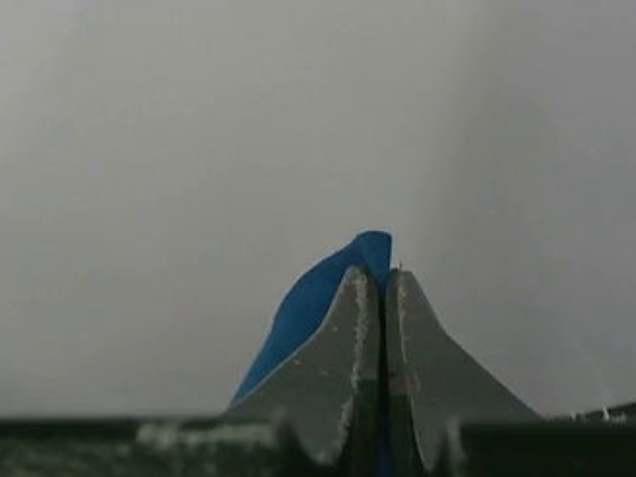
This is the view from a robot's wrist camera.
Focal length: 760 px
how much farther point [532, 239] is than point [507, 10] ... 131 mm
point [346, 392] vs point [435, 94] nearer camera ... point [346, 392]
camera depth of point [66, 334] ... 726 mm
